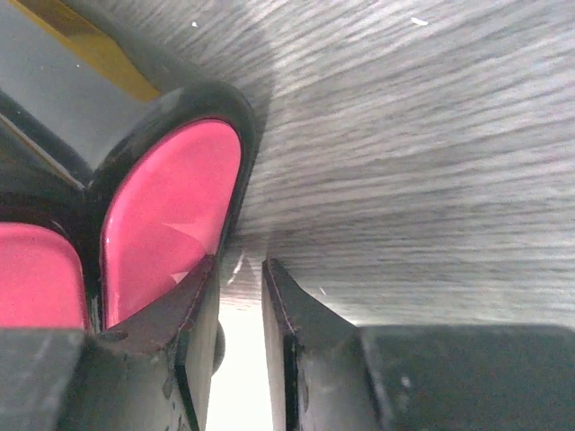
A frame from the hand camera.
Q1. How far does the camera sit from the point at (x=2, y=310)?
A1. 7.9 centimetres

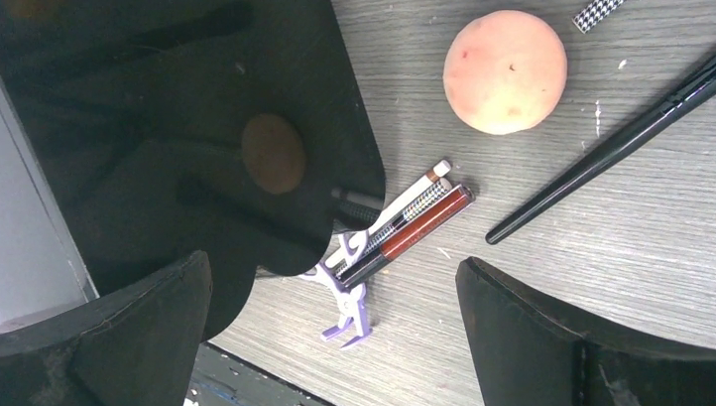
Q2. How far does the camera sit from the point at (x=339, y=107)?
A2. 26.7 centimetres

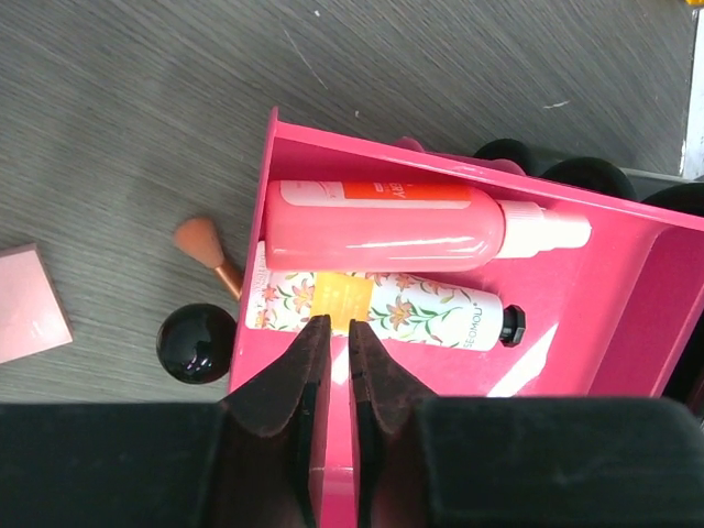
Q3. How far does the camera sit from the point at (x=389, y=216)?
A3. 16.4 centimetres

